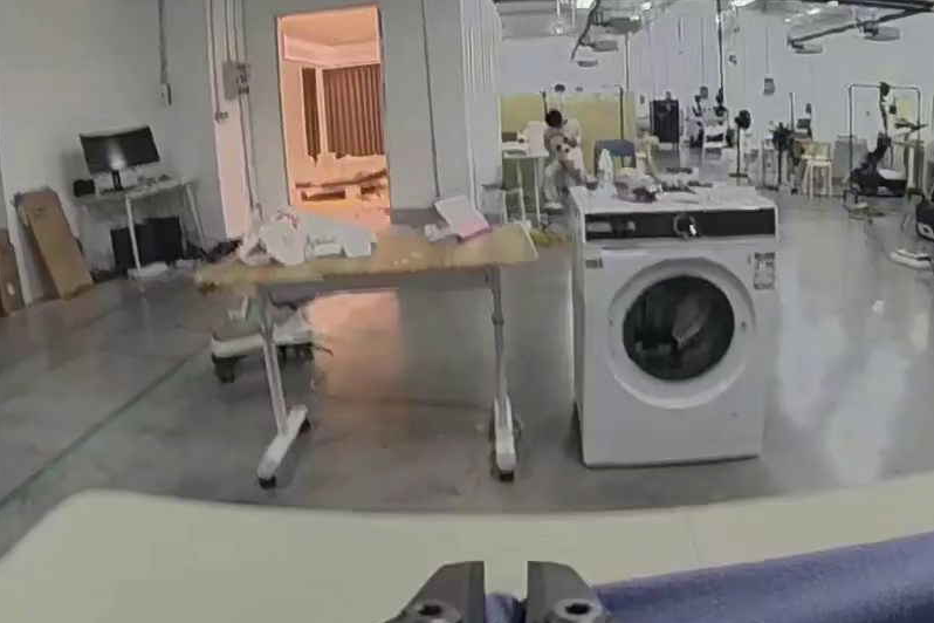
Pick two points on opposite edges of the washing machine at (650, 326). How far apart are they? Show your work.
Real size ≈ 62.3 cm
Edge pixels: (572, 329), (774, 323)
Size in the image = √((774 - 572)² + (329 - 323)²) = 202 px
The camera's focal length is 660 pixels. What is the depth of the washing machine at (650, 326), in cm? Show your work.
Distance from the camera = focal length · real size / size in the image = 660 · 62.3 / 202 = 203.6 cm
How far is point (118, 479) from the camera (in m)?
1.998
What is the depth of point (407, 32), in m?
6.425
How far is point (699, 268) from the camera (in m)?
1.877
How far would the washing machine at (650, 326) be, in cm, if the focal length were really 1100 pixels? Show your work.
Distance from the camera = focal length · real size / size in the image = 1100 · 62.3 / 202 = 339.3 cm
